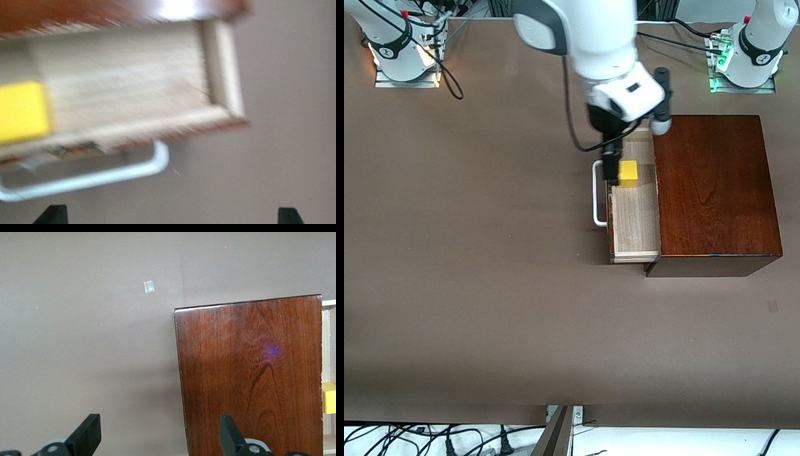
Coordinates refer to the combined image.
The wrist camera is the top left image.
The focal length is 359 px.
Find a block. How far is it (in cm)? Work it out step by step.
Position in the image: (15, 112)
Edges: (10, 84), (20, 141)
Apparent size = sqrt((20 - 10)^2 + (141 - 84)^2) = 58 px
True size ≈ 5.2 cm
Distance from the camera = focal length * true size / apparent size = 359 * 5.2 / 58 = 32.2 cm
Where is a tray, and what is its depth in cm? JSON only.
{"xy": [220, 80], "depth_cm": 37.9}
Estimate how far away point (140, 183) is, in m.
0.502
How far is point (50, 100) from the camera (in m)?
0.364
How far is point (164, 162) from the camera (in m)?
0.512
